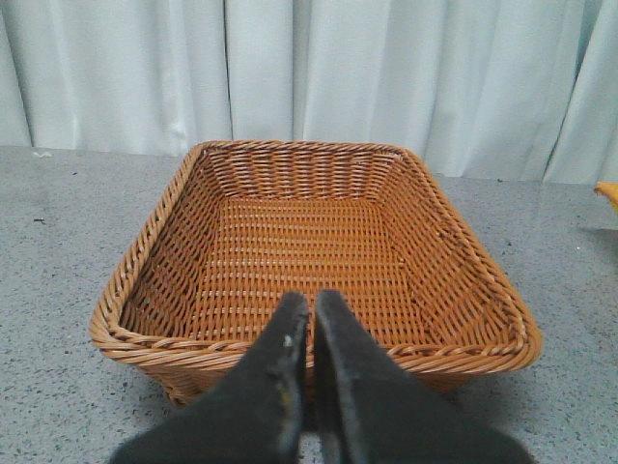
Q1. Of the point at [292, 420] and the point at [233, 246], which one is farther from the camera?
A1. The point at [233, 246].

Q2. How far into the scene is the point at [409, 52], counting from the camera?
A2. 59.4cm.

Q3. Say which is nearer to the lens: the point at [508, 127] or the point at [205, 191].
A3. The point at [205, 191].

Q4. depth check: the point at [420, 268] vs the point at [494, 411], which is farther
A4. The point at [420, 268].

